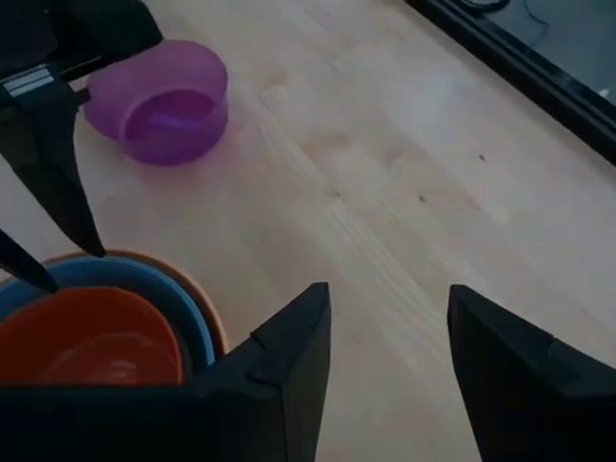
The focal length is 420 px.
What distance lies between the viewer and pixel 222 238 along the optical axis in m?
0.34

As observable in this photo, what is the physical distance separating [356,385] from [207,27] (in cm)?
40.6

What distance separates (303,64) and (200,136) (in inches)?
5.68

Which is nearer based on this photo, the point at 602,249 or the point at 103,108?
the point at 602,249

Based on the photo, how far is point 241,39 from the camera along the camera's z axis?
0.46 metres

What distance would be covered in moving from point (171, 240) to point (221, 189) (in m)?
0.06

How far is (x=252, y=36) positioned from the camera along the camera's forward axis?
17.99 inches

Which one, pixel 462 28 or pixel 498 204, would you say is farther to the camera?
pixel 462 28

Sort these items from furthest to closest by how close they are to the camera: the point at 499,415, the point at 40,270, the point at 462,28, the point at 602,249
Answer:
the point at 462,28
the point at 602,249
the point at 40,270
the point at 499,415

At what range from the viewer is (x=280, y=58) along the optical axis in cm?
43.8

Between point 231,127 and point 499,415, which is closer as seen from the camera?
point 499,415

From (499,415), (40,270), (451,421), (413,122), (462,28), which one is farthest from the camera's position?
(462,28)

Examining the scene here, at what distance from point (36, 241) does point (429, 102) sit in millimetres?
362

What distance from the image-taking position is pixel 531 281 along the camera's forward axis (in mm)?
302

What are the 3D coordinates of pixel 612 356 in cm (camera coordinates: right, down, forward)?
(21.4, 8.8, 27.2)

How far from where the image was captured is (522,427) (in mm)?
63

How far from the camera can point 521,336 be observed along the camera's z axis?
7.1cm

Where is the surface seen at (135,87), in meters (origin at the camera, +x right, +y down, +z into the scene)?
(-0.160, -0.134, 0.404)

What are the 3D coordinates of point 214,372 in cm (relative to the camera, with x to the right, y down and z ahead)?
(-1.4, 2.2, 6.5)

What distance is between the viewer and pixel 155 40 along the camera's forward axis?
0.687 ft

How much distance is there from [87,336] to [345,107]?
284 millimetres

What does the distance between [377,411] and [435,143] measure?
23.5 centimetres

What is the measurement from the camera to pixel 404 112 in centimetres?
39.3
